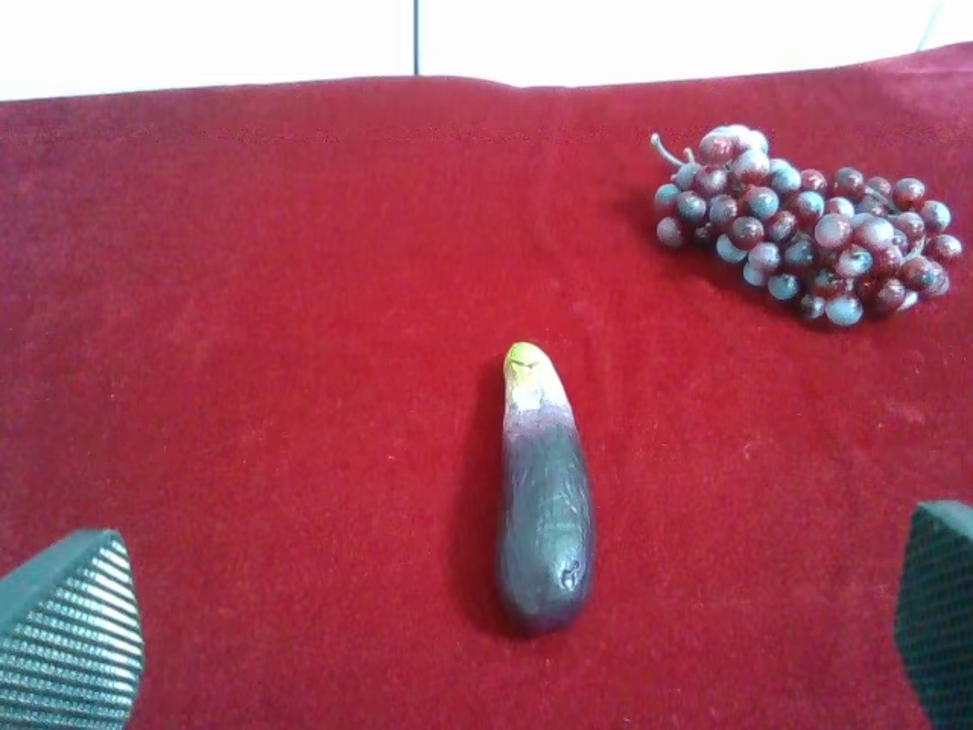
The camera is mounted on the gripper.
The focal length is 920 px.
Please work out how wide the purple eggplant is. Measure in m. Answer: 0.037 meters
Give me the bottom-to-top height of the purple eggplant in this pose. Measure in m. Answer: 0.040 meters
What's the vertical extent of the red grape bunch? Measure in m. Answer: 0.064 meters
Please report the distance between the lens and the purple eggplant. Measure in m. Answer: 0.384 meters
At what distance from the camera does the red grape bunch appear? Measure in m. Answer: 0.495 meters
